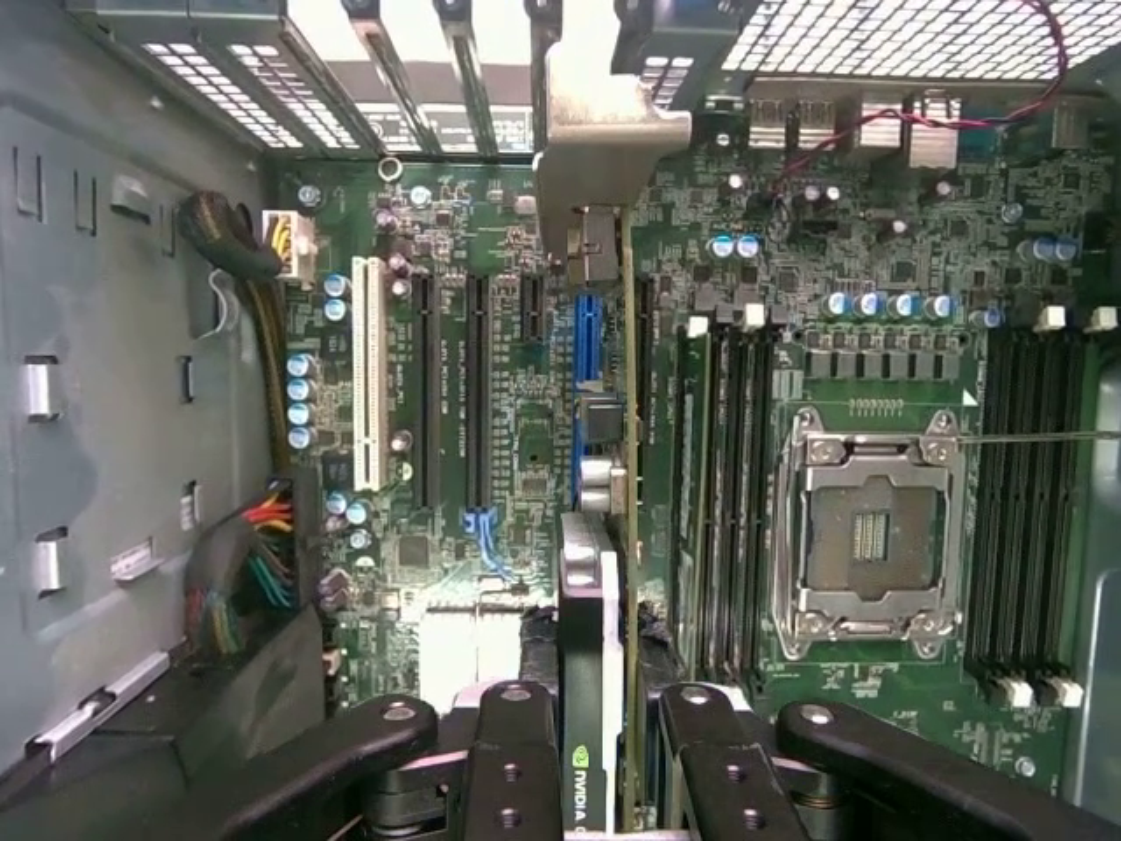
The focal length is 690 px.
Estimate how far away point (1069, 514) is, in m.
0.274
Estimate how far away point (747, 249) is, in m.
0.258
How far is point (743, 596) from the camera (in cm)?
27.7
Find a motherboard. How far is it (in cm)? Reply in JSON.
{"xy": [869, 346], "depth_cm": 26.9}
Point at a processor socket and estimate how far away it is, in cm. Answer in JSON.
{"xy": [869, 503], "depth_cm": 27.3}
